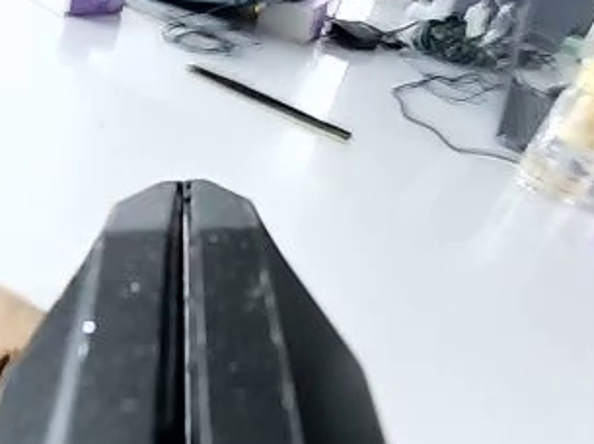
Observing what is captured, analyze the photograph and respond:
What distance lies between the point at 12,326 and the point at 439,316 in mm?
305

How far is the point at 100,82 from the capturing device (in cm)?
60.5

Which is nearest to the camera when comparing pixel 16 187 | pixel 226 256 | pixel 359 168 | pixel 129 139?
pixel 226 256

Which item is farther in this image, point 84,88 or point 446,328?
point 84,88

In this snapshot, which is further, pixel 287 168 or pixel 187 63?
pixel 187 63

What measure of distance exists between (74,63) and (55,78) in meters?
0.056

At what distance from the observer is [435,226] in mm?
589

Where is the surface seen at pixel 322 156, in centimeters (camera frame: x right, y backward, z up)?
(2.6, -63.8, 7.0)

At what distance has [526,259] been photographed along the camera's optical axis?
593 mm

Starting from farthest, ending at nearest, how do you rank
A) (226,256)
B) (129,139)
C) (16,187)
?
(129,139) → (16,187) → (226,256)

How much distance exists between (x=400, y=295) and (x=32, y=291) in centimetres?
26.9

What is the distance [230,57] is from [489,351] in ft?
1.732

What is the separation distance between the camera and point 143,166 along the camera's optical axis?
496mm

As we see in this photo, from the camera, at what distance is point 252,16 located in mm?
978

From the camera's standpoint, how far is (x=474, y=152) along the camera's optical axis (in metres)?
0.791

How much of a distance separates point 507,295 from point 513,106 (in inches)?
21.17

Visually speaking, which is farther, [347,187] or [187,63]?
[187,63]

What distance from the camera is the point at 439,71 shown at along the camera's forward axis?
42.26 inches

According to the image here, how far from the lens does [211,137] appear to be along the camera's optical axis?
1.925 feet

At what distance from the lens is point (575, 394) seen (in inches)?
17.71

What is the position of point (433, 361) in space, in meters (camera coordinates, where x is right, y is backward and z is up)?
(0.087, -0.423, -0.090)

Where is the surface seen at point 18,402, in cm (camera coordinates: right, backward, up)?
(-2.8, -5.9, -1.9)

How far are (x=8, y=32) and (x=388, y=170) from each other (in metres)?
0.461
